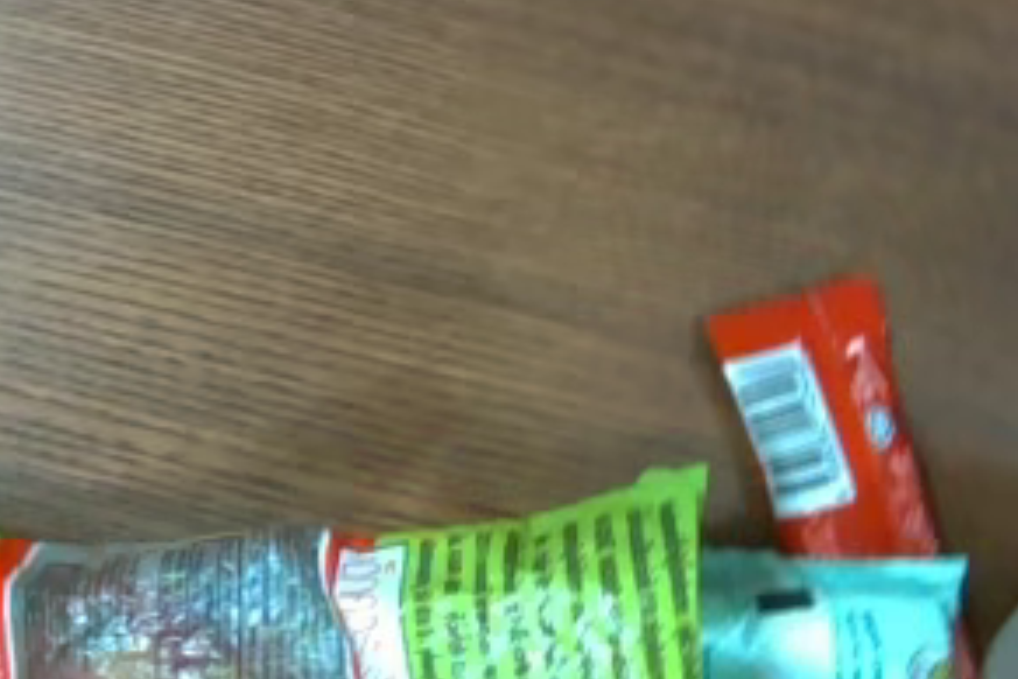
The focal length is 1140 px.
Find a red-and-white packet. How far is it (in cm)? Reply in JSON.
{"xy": [799, 344], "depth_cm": 22.4}
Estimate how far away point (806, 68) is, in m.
0.226
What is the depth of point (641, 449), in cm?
23.2
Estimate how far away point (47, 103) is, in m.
0.226
